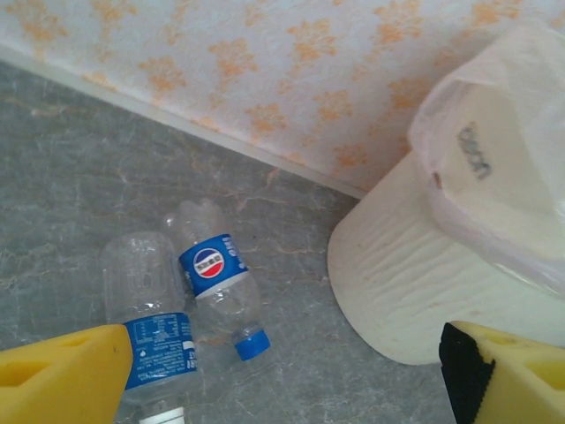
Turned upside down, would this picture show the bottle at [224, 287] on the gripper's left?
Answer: No
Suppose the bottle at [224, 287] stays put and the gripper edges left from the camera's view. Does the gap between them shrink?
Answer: Yes
